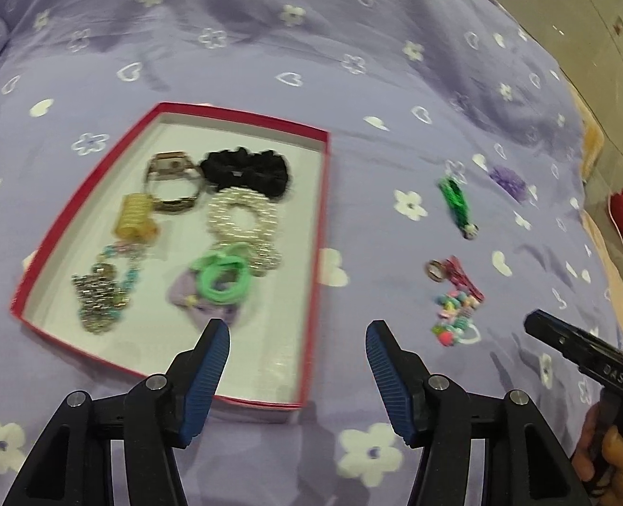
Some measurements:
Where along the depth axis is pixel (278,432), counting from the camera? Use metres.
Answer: 0.147 m, roughly.
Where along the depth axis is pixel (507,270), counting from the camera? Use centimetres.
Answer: It's 31.2 cm away.
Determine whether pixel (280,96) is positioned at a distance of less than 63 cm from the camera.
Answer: Yes.
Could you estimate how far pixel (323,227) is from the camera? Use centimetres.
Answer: 26.3 cm.
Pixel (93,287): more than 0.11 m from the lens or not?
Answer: Yes.
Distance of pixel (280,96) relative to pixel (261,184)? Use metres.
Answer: ~0.182 m
